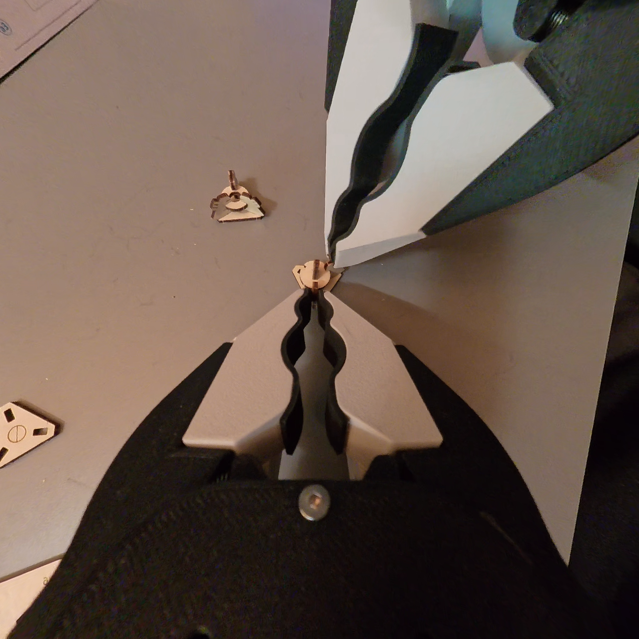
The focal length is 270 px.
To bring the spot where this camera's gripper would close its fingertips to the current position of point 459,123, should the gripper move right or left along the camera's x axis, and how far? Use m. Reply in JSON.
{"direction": "right", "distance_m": 0.036}

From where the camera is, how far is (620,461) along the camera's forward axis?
0.489 feet

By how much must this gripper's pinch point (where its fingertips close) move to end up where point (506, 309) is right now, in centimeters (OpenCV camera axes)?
(11.9, 0.8, 1.8)

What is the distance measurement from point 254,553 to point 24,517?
15.5 centimetres

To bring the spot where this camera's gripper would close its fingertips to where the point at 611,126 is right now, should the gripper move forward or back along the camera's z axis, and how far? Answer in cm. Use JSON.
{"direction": "back", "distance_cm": 10.2}

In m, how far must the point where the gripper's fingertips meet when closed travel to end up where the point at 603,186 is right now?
0.239

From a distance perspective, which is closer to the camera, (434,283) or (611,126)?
(611,126)

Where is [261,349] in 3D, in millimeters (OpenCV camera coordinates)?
(-20, 10, 93)

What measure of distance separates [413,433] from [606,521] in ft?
0.541

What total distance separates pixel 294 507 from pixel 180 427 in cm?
3.6

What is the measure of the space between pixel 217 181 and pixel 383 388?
0.569ft

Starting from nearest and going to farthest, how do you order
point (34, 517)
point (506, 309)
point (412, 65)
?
point (412, 65) → point (34, 517) → point (506, 309)

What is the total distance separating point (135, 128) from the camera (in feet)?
0.605

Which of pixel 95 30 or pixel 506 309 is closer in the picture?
pixel 506 309

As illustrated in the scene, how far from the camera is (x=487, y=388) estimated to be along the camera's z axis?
15.6cm

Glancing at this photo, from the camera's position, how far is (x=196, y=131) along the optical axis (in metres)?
0.188

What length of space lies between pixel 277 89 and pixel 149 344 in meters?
0.207

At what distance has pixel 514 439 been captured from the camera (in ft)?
0.489

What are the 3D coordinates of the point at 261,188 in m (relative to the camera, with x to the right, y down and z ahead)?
(-0.039, -0.088, 0.180)

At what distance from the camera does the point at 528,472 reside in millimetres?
145

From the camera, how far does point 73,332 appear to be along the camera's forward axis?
14.5 centimetres

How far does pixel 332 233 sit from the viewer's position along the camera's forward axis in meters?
0.125

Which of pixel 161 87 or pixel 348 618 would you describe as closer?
pixel 348 618

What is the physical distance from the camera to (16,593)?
0.112 meters

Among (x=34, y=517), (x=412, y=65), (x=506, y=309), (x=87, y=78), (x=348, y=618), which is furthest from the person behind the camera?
(x=87, y=78)

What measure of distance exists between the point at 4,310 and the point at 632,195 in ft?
1.391

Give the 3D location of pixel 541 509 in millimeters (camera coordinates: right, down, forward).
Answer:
(117, 100, 141)
